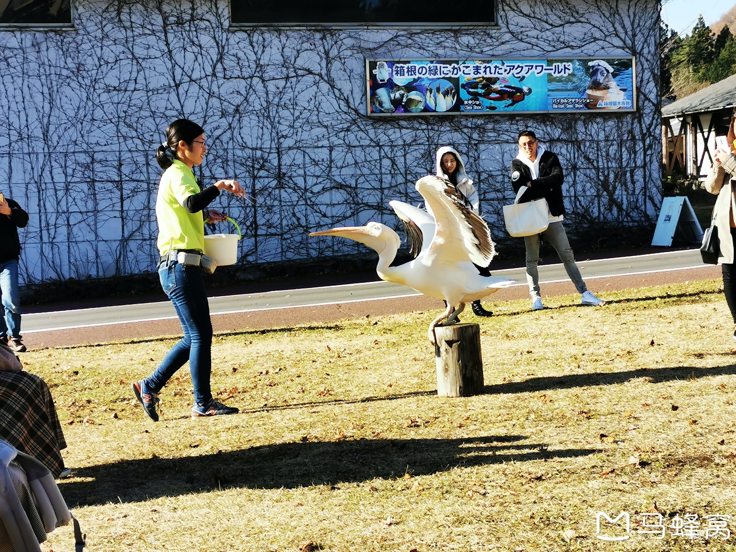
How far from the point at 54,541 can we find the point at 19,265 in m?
13.5

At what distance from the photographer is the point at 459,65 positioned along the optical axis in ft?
57.0

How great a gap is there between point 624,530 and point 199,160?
3.87 m

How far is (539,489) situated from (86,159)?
14173 mm

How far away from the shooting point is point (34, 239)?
16062 millimetres

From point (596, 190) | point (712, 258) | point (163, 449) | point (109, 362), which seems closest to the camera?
point (163, 449)

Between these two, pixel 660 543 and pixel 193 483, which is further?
pixel 193 483

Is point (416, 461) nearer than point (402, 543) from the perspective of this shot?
No

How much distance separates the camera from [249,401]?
6.61m

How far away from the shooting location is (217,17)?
53.6ft

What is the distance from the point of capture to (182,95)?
53.6 feet

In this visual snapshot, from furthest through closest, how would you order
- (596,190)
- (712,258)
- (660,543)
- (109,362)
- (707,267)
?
(596,190)
(707,267)
(109,362)
(712,258)
(660,543)

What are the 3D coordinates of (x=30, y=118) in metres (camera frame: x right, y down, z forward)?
(-6.84, -3.19, 15.91)

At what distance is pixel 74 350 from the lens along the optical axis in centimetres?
941

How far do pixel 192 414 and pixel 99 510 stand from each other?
1.83 meters

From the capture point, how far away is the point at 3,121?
52.0 feet

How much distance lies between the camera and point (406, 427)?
5.46 meters

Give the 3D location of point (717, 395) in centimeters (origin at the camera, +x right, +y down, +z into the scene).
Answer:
(248, 85, 556)

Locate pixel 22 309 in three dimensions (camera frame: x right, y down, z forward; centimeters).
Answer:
(-638, 62, 1448)

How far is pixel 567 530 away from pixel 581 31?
53.8ft

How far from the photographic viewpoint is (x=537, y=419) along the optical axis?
17.7 feet

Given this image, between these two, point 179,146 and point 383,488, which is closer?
point 383,488

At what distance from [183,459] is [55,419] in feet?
2.99
